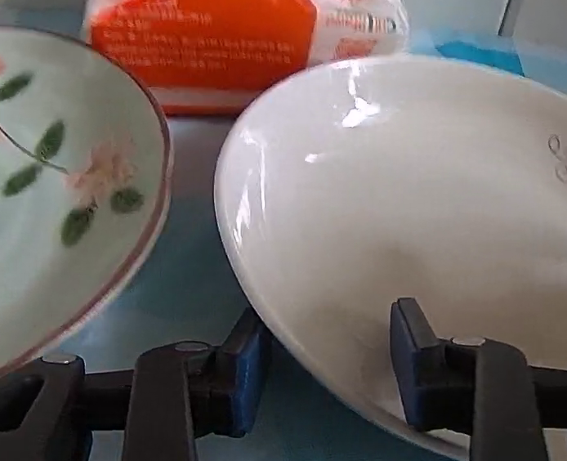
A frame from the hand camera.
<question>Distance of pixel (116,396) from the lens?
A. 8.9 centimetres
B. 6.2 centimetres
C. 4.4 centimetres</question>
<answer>A.</answer>
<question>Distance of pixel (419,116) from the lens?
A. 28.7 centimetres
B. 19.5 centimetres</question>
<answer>B.</answer>
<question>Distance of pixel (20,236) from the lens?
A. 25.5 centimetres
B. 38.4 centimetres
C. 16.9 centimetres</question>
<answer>C.</answer>
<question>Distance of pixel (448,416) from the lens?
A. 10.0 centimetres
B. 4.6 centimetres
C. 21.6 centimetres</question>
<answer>A.</answer>
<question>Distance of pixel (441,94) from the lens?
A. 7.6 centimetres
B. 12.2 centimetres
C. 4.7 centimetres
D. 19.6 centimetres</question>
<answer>D.</answer>
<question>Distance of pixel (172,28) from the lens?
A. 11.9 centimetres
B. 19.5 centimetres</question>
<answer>B.</answer>
